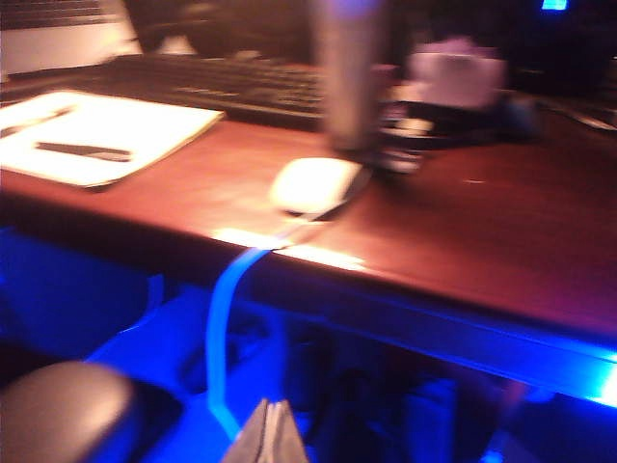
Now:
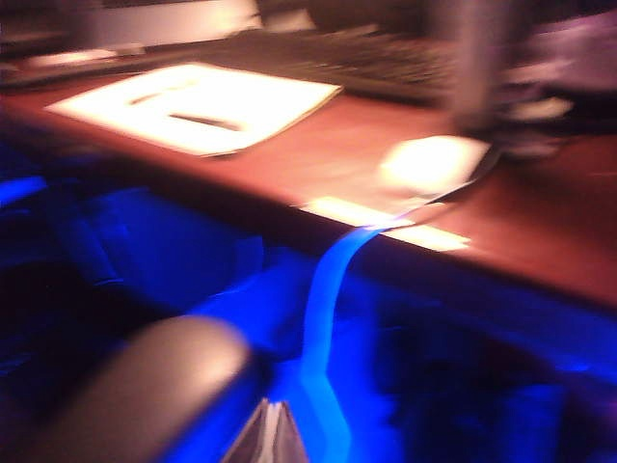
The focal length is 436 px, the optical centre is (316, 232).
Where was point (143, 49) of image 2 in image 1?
[8, 77]
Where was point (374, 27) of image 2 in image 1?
[254, 53]
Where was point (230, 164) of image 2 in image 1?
[107, 195]
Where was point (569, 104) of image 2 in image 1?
[430, 123]
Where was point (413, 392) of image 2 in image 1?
[326, 404]
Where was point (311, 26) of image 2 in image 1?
[191, 52]
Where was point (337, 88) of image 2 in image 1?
[219, 113]
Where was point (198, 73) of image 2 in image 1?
[69, 101]
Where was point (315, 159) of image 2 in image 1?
[198, 186]
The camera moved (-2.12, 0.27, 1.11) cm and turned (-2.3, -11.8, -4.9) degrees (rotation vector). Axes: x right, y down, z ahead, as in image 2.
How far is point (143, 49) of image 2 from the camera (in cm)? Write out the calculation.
Match in image 1: (8, 77)
Lens distortion: small
Corrected for the turn = (8, 77) rotated by (2.3, 11.8, 4.9) degrees = (137, 55)
Disparity in x = 137 − 143 = -6 px, too small to triangulate
Depth by eye ≈ 82.4 cm
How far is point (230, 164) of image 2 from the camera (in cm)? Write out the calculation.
Match in image 1: (107, 195)
Lens distortion: small
Corrected for the turn = (107, 195) rotated by (2.3, 11.8, 4.9) degrees = (212, 168)
Disparity in x = 212 − 230 = -18 px
Pixels from centre = 212 − 316 = -104 px
Depth = (focal length × move right − pixels from centre × move ahead) ÷ disparity = (436 × (-2.12) − (-104) × 1.11) ÷ (-18) = (-924.32 − (-115.44)) ÷ (-18) = -808.88 ÷ (-18) = 44.9 cm
